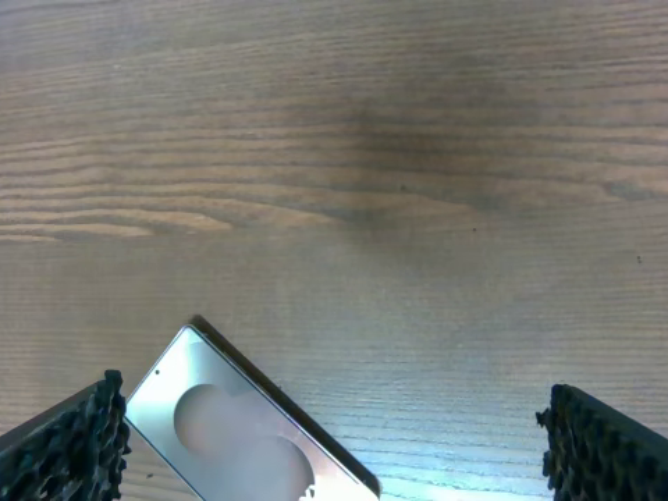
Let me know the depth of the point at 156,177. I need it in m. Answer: 0.332
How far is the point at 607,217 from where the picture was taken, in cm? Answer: 26.8
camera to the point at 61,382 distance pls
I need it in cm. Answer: 32.1
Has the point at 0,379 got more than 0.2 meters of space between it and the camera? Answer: Yes
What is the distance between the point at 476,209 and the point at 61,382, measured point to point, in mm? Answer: 308
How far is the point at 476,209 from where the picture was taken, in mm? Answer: 284
